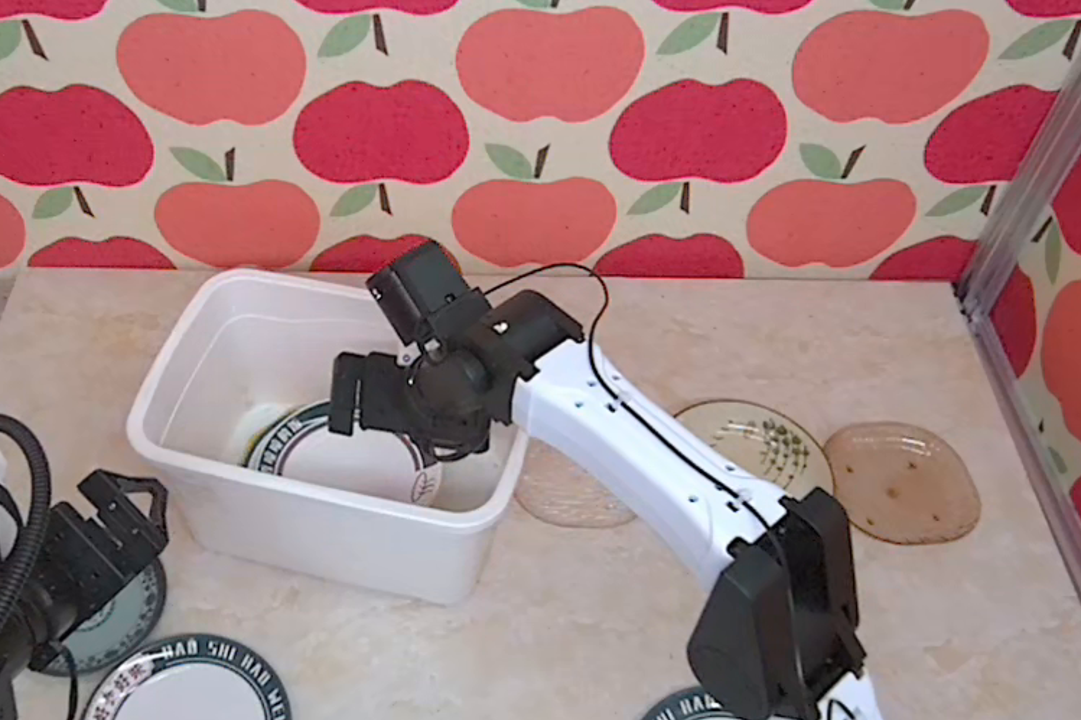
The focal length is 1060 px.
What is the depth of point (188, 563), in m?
1.003
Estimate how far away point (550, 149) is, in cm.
114.2
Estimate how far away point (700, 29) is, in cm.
104.1
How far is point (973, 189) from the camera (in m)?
1.178
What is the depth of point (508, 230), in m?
1.215
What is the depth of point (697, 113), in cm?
110.6
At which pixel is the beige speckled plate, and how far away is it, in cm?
(902, 482), 106.9 cm
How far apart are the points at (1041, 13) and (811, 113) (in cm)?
22.1
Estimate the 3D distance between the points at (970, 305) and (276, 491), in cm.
89.3
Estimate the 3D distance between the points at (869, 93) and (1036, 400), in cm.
39.3
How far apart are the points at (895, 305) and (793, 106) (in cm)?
28.3
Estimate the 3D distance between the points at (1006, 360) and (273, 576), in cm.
88.0
